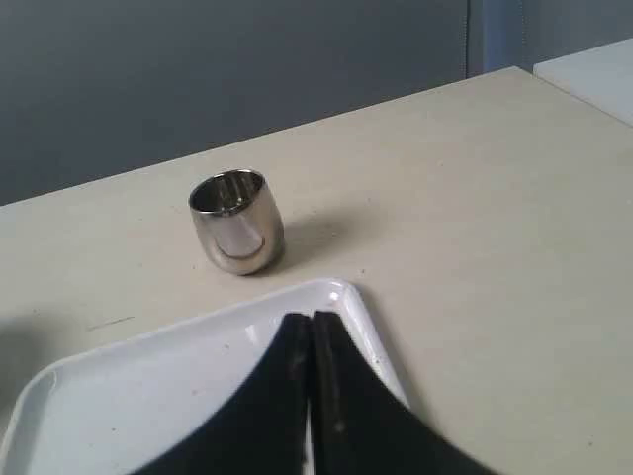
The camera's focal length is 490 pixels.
> For a grab at the centre of this view, which way would the grab be too far relative to the white tray at (109,408), right or left?
Right
> If the photo were mistakenly rotated 180 degrees and then flipped left-to-right, which side of centre would the white tray at (109,408) be on, left or right?
Left
